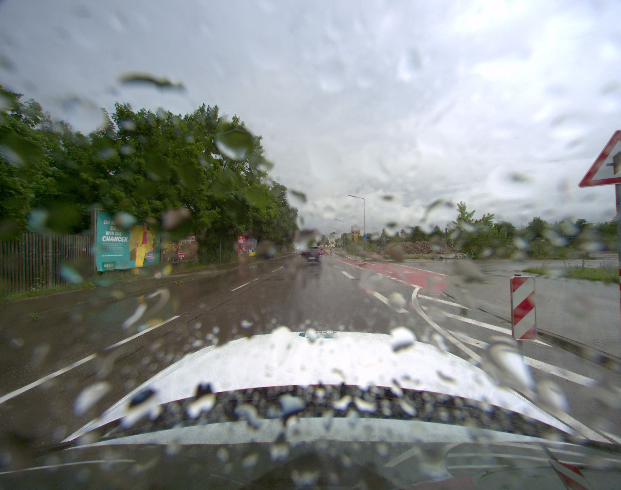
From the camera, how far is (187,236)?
15941mm

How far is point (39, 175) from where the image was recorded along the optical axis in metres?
8.07

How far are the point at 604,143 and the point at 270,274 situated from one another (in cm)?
1197

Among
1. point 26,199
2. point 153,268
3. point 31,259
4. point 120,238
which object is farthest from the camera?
point 153,268

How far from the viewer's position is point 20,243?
7.32 m

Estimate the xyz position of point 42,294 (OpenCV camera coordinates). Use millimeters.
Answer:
(-8476, 1559, 7225)

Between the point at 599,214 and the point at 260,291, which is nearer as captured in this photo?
the point at 599,214

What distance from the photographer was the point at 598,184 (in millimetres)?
3313

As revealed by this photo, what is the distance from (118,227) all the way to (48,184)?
9.48 ft

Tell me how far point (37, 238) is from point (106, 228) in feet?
7.66

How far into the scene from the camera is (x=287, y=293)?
24.7ft

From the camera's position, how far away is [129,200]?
414 inches

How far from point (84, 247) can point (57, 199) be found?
3.29 m

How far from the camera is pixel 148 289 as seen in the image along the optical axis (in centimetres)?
864

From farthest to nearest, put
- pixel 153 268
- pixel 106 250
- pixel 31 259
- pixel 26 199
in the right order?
pixel 153 268, pixel 106 250, pixel 31 259, pixel 26 199

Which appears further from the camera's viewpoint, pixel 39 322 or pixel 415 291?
pixel 415 291

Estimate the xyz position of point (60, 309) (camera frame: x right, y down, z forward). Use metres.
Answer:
(-6.44, 1.65, 5.88)

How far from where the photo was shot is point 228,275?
877 inches

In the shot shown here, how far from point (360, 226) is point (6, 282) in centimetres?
3737

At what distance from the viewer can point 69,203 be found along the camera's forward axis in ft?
34.5

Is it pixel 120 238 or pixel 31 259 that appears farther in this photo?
pixel 120 238

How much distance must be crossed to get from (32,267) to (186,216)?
605 cm

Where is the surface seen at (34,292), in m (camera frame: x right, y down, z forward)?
(-8.57, 1.48, 7.10)
